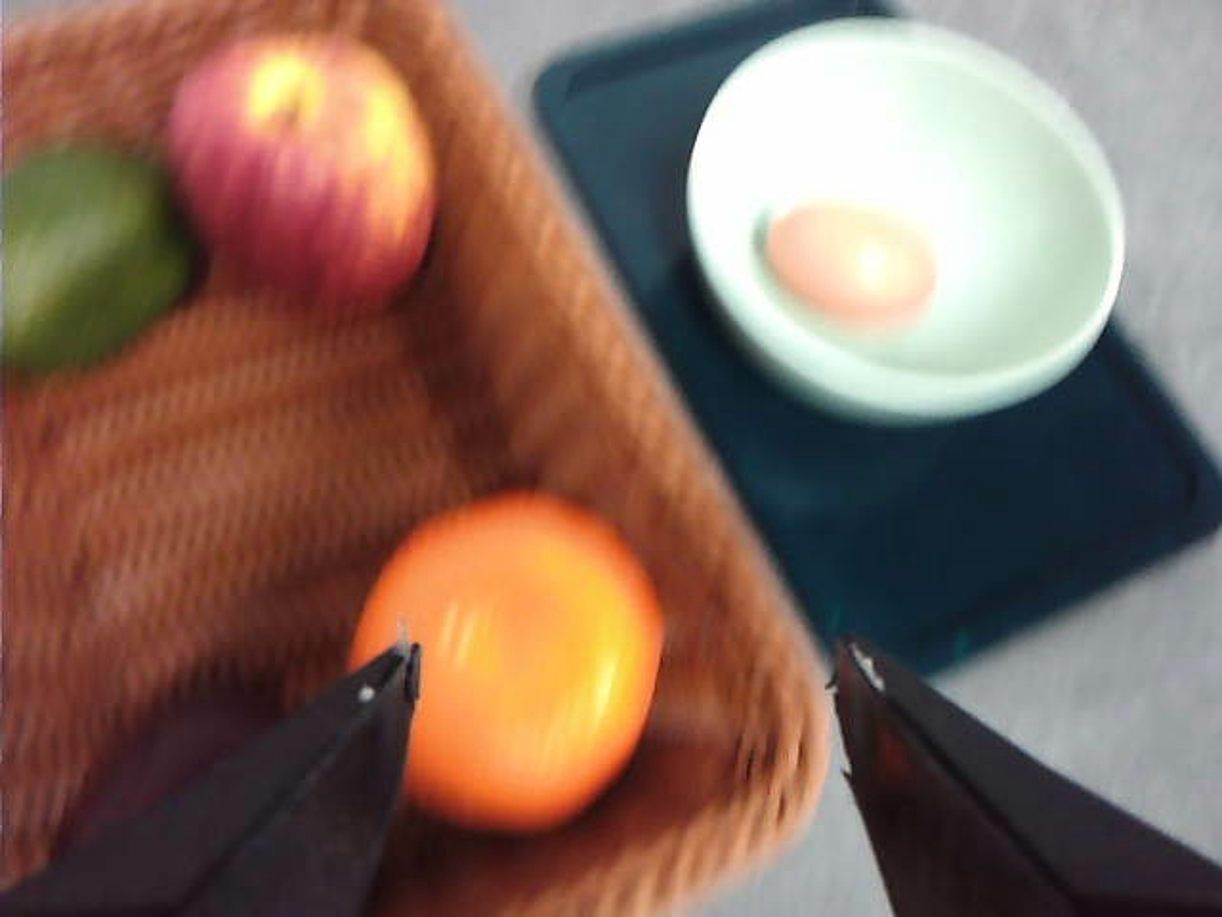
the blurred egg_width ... 6.4 centimetres
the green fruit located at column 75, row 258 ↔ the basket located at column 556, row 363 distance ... 13.2 centimetres
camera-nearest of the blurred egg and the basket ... the basket
